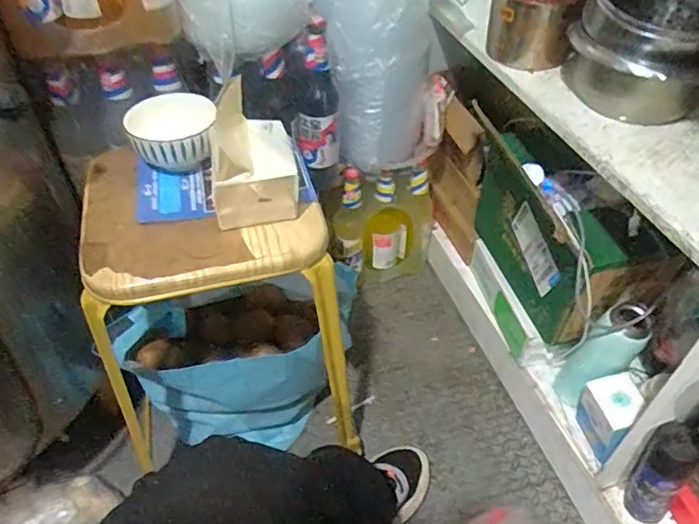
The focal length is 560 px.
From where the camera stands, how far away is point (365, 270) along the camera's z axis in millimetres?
1179

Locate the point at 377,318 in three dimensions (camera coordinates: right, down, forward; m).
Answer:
(0.055, 0.113, 1.124)

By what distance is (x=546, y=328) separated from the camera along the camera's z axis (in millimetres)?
851

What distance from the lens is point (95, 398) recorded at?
0.859 m

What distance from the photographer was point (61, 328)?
0.810 meters

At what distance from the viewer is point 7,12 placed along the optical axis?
0.653 meters

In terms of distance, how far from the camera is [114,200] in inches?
26.44

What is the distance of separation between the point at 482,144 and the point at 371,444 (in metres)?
0.549

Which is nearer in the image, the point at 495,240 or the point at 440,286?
the point at 495,240

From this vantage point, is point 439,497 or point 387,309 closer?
point 439,497

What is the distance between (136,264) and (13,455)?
1.192ft

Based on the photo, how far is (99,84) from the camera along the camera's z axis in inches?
30.17

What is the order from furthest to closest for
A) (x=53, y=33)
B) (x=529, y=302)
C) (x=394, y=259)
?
(x=394, y=259), (x=529, y=302), (x=53, y=33)

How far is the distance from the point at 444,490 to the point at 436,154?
1.940 ft

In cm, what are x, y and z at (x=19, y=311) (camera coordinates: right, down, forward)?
(-44.6, 6.7, 75.5)

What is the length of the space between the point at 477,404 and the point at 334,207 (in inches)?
17.44

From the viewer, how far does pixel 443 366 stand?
106.7cm

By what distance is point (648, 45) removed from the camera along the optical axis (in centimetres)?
67.5

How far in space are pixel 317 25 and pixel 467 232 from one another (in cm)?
48.4

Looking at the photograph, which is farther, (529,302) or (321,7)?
(529,302)

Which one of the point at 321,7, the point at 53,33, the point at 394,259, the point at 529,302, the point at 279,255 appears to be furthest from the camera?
the point at 394,259

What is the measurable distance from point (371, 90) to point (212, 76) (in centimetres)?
25.6

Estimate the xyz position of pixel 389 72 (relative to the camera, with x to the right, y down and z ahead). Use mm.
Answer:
(63, -298, 902)
